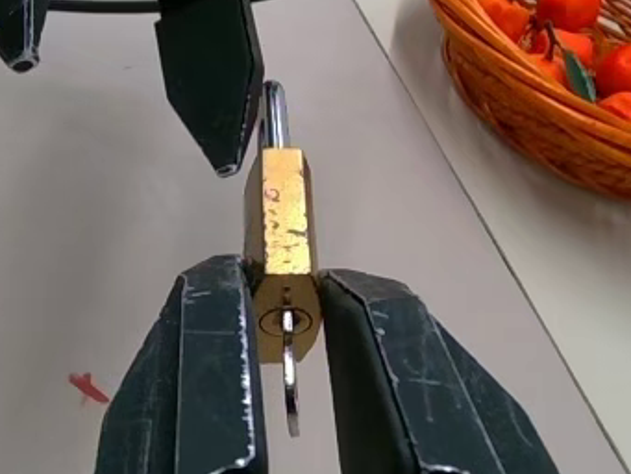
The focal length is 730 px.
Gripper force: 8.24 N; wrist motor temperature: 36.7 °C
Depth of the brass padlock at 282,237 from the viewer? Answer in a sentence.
The camera is 10.8 cm from the brass padlock at 282,237.

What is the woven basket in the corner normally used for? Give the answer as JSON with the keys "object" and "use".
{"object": "woven basket", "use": "holding or carrying things such as fruit"}

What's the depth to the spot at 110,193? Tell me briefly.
Estimated at 29.3 cm.

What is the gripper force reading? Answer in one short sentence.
The gripper force reads 8.24 N.

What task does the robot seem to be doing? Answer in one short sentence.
The gripper seems to be handling a padlock that has a key in it.

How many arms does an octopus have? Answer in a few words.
Eight arms.

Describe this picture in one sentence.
Dark gripper fingers hold a brass padlock with a key in its keyhole above a pale surface, with a woven basket of orange-red fruit in the top right corner.

